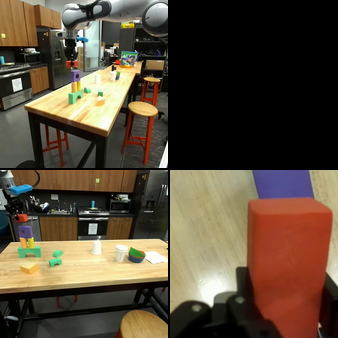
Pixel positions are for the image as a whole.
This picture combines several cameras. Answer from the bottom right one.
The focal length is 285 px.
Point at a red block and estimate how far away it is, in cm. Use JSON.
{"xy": [290, 243], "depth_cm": 13.1}
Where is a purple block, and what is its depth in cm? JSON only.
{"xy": [284, 178], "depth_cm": 19.5}
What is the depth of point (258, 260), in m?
0.134
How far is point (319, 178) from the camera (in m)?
0.406
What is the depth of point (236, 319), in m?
0.108
